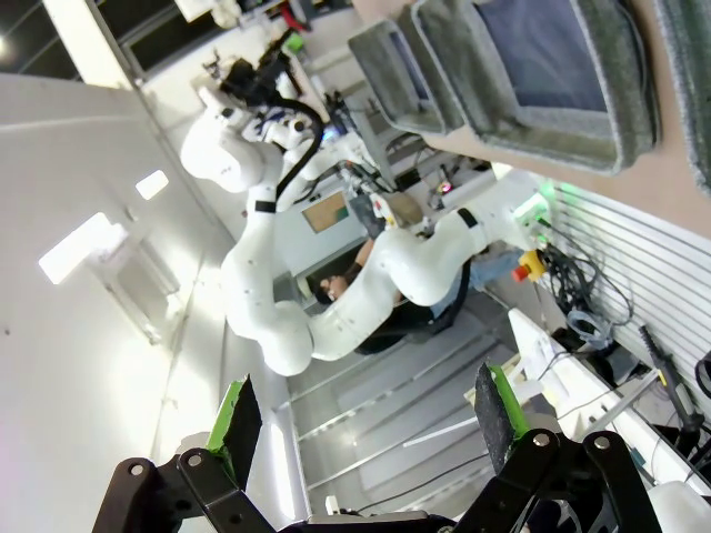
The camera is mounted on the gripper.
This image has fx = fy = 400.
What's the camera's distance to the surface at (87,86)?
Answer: 131.9 inches.
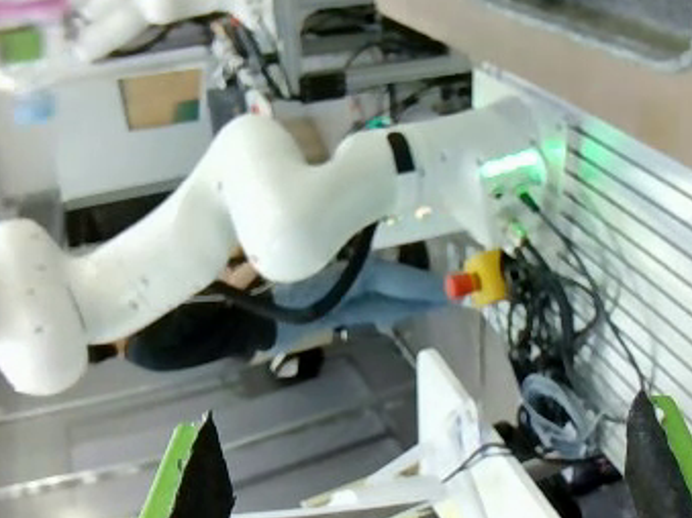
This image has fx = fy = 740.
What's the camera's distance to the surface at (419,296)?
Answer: 115.0 inches.
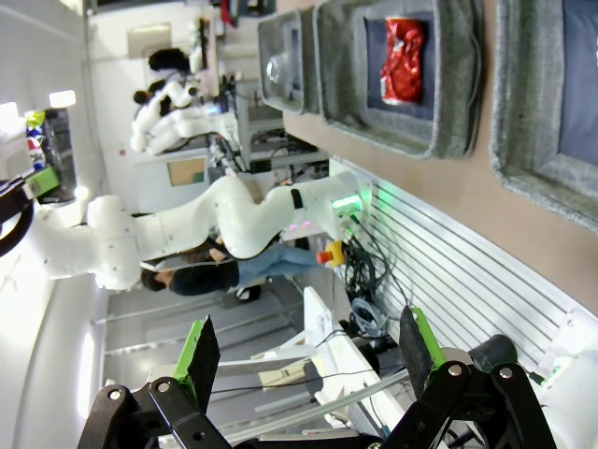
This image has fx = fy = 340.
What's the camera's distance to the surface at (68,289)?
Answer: 115.0 inches.
